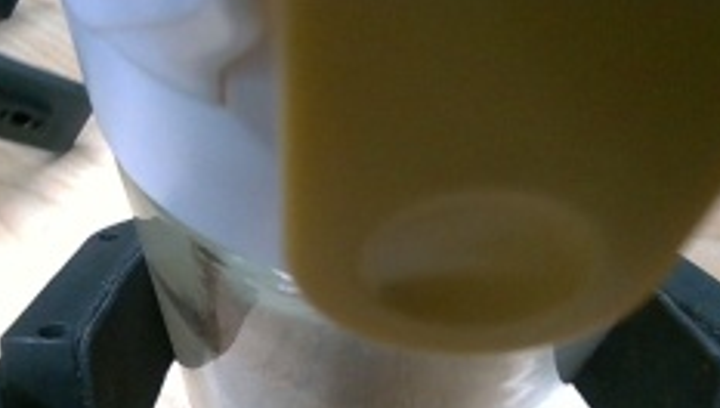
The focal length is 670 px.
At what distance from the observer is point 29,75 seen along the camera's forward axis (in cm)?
15.4

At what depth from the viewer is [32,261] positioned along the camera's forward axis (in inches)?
6.12

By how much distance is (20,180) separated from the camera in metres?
0.172

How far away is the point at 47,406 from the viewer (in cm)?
6.5

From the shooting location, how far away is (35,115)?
160mm

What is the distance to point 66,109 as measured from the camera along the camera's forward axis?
6.50 inches
